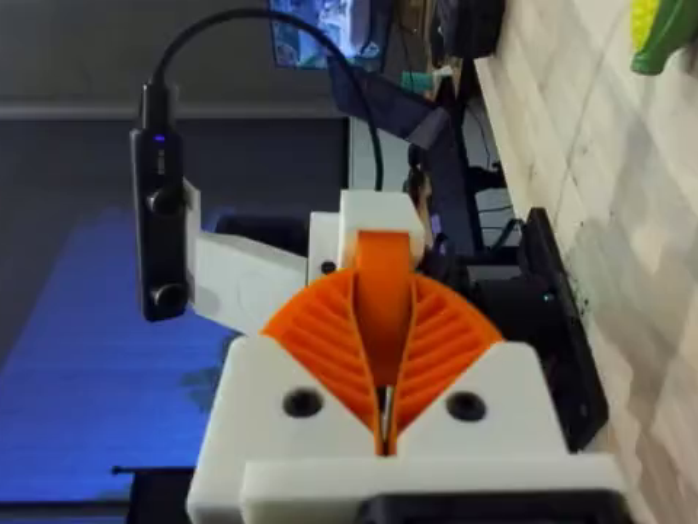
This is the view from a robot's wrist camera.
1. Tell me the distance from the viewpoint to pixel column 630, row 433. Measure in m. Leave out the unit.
0.329
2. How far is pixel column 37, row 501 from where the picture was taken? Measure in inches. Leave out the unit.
102.6
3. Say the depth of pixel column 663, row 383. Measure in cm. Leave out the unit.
29.1
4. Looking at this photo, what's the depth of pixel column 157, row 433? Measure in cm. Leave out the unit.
273.4
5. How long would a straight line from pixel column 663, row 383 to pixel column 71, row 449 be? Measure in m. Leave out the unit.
3.007
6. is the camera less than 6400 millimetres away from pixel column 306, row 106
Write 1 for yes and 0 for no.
1
